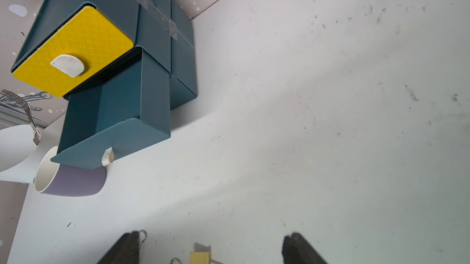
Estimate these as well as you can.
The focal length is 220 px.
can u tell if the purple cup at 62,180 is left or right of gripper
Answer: Left.
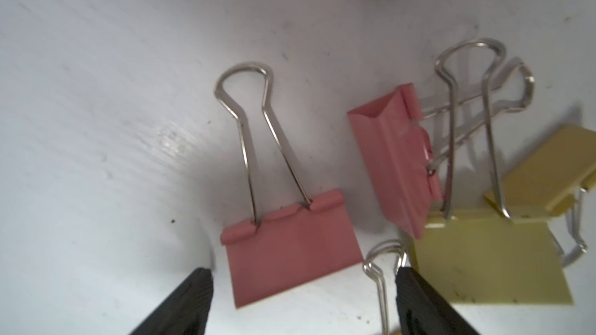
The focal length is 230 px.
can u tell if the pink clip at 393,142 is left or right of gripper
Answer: Right.
